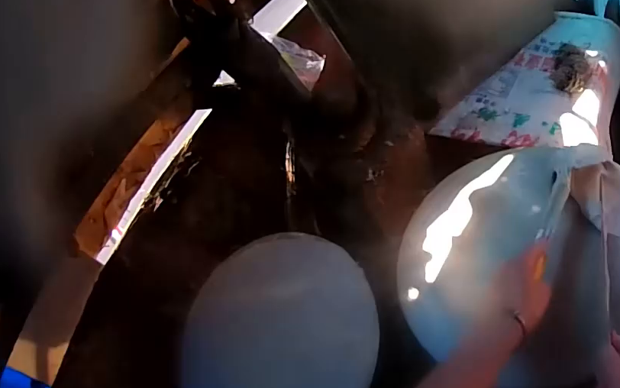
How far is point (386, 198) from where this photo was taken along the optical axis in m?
0.896

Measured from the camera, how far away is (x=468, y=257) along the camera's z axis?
0.606 m

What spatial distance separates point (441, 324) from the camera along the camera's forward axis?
0.590 meters

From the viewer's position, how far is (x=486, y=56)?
94.5 centimetres

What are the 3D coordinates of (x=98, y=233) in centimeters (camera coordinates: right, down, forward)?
(-43.0, 7.3, 85.9)

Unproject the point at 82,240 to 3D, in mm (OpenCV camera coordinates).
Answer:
(-456, 85, 837)

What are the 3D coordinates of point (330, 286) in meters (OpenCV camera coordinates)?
(0.026, 0.135, 0.691)

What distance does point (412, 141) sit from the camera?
0.872m

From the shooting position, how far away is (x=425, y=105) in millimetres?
934

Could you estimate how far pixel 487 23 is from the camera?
2.985 ft

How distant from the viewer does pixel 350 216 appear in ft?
3.305

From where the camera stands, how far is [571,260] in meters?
0.520
